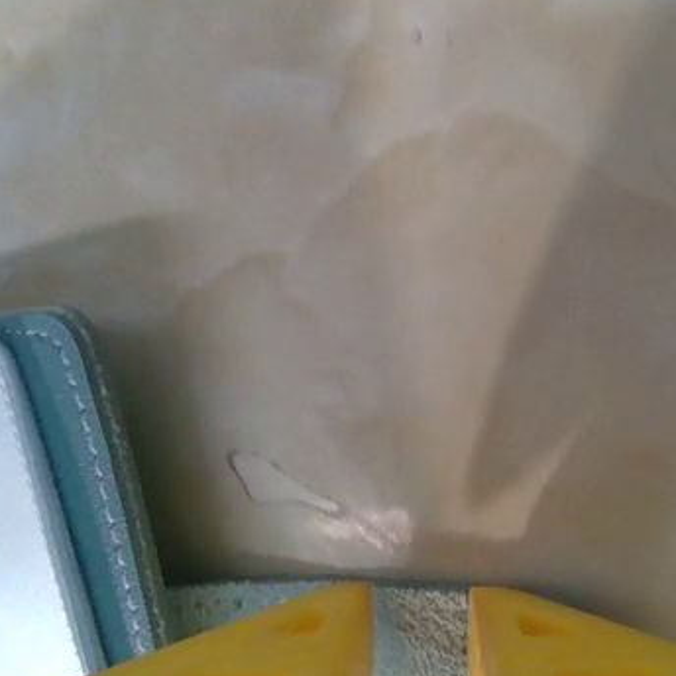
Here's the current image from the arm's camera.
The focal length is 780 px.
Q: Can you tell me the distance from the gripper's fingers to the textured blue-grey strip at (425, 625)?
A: 5 mm
